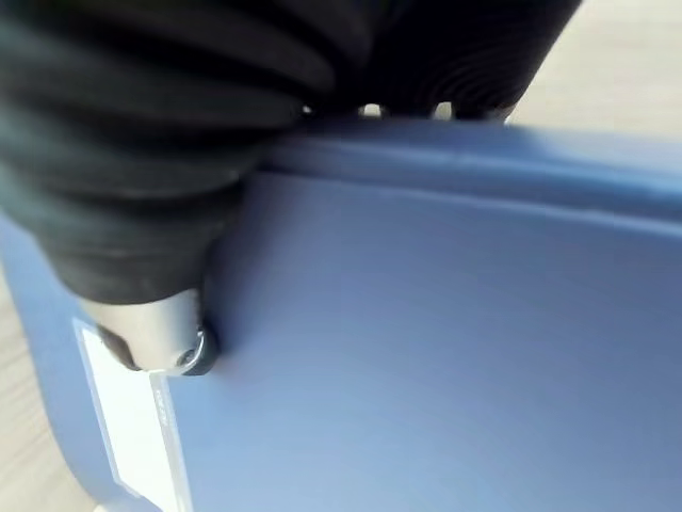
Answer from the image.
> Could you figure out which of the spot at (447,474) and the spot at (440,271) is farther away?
The spot at (447,474) is further away.
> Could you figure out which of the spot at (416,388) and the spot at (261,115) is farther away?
The spot at (416,388) is further away.
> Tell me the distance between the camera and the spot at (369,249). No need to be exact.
Estimated at 7 centimeters.
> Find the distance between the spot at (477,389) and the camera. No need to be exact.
It's about 7 centimeters away.
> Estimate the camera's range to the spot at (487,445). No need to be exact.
It's about 8 centimeters away.
